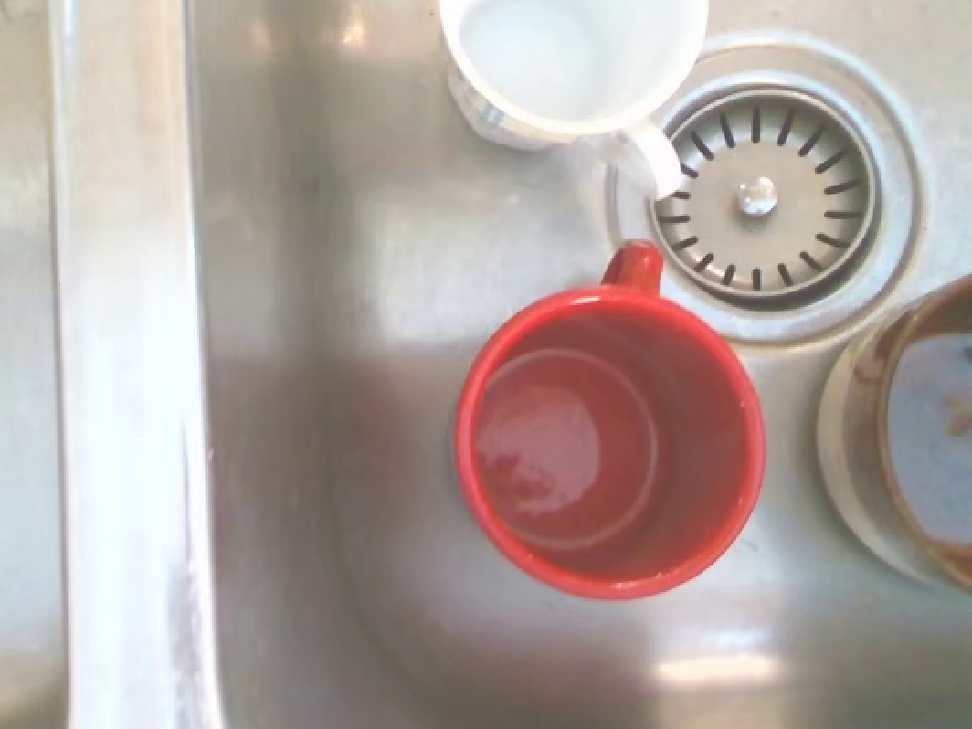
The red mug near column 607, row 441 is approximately 9.4 cm in width.
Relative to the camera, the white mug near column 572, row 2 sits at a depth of 41.1 cm.
